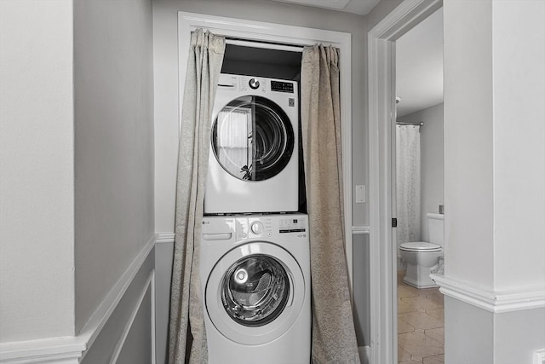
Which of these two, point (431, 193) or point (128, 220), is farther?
point (431, 193)

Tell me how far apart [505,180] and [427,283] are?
12.7 ft

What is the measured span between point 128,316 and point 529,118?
1.29m

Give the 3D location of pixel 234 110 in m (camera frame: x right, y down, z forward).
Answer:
(-0.24, -0.44, 2.07)

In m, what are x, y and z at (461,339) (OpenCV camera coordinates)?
(0.51, 0.43, 0.91)

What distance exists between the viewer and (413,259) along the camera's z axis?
4121 mm

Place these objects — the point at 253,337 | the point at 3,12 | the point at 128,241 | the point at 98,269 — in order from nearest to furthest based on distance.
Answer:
the point at 3,12, the point at 98,269, the point at 128,241, the point at 253,337

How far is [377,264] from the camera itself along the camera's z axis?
217cm

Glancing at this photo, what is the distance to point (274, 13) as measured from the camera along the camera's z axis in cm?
213

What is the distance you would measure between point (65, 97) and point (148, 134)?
3.80 feet

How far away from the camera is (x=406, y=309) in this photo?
3.47 meters

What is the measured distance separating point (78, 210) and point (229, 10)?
1807 millimetres

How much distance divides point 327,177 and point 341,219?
280 millimetres

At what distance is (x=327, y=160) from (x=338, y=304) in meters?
0.90

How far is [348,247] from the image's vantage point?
7.27ft

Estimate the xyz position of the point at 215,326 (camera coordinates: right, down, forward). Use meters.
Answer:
(-0.33, 0.82, 1.89)

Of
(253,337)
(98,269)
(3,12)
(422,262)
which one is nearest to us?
(3,12)

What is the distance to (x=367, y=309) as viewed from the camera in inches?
87.7

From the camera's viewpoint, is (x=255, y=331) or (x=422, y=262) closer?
(x=255, y=331)

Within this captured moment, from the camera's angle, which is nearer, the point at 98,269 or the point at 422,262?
the point at 98,269

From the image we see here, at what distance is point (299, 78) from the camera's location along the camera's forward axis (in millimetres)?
2492

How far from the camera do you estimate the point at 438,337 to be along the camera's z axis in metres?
2.80

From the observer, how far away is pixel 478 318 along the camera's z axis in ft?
2.79
